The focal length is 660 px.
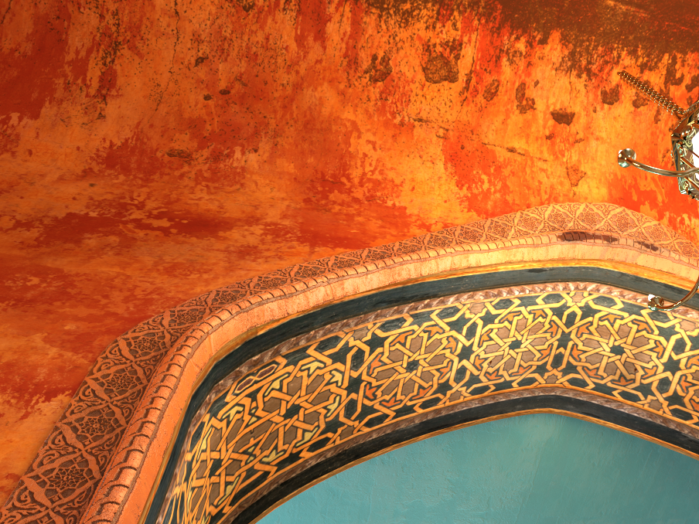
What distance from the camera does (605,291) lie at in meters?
3.63

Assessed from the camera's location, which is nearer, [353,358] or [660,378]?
[353,358]

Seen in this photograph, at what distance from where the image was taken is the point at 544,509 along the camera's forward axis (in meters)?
4.55

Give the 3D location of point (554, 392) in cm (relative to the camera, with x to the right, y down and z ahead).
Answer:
(130, 83, 399)

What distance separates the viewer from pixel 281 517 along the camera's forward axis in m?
4.59

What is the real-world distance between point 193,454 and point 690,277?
2670 mm

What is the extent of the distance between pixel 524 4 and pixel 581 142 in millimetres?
865

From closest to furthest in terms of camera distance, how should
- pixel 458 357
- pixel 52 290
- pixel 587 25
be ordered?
pixel 52 290 < pixel 458 357 < pixel 587 25

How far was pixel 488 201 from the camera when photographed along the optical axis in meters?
3.70

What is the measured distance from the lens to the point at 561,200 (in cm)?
375

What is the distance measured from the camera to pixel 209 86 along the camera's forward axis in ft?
12.7

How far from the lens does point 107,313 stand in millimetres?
2596

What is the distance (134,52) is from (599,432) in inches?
142

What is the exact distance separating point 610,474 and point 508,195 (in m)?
2.25

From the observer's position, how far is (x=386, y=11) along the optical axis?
152 inches

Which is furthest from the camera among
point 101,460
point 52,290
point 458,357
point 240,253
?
point 458,357

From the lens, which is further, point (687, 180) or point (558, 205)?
point (558, 205)

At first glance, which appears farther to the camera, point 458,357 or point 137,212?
point 458,357

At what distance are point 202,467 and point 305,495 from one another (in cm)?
210

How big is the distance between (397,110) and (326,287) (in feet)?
4.94

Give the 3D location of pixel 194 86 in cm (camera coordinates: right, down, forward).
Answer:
(-81, -92, 387)

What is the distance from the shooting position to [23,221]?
3.16m

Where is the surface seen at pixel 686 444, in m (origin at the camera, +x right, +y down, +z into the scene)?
(2.11, 1.14, 3.74)
